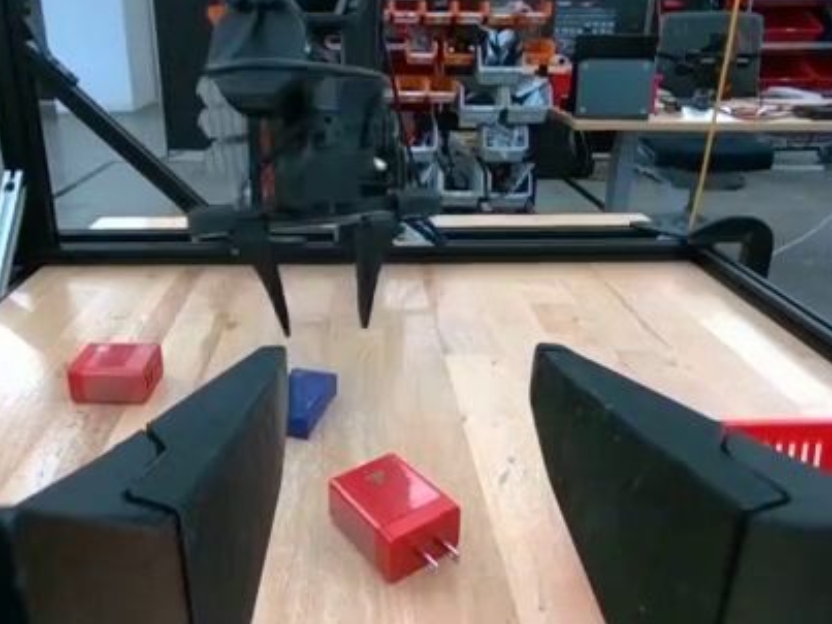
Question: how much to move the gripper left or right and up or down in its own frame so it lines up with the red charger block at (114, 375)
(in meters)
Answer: To line the gripper up with the red charger block at (114, 375) in its own frame, it should move 0.176 meters left and 0.191 meters down.

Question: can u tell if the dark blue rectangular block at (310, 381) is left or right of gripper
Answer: To grasp the dark blue rectangular block at (310, 381), the jaws have to slide left.

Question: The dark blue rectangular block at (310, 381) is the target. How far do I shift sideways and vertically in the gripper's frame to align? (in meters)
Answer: The sideways and vertical offset from the gripper's axis to the dark blue rectangular block at (310, 381) is 0.035 meters left and 0.193 meters down.

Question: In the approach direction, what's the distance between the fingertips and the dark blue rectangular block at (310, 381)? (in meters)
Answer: The forward distance from the fingertips along the gripper's pointing direction to the dark blue rectangular block at (310, 381) is 0.316 meters.

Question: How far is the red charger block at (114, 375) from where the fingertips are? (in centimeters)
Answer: Distance from the claw tips to the red charger block at (114, 375) is estimated at 41.2 centimeters.

